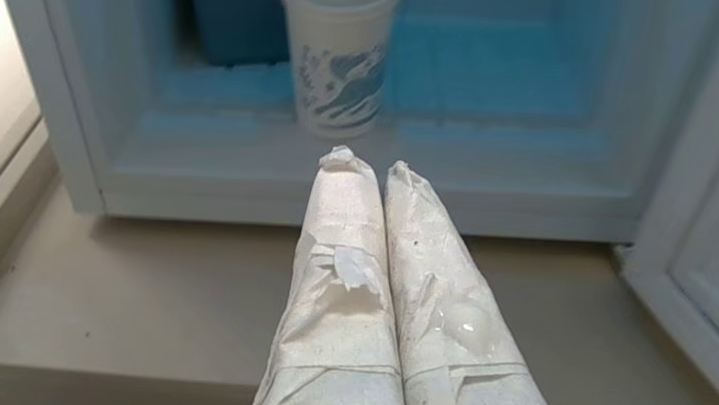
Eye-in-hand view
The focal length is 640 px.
pixel column 634, row 182 depth (from camera) (cm) = 39.9
distance camera to pixel column 459, row 182 (cm) = 40.6
measured depth of pixel column 74, row 373 (cm) = 34.9
direct distance pixel column 74, row 373–pixel column 67, row 270 (cm) = 8.1
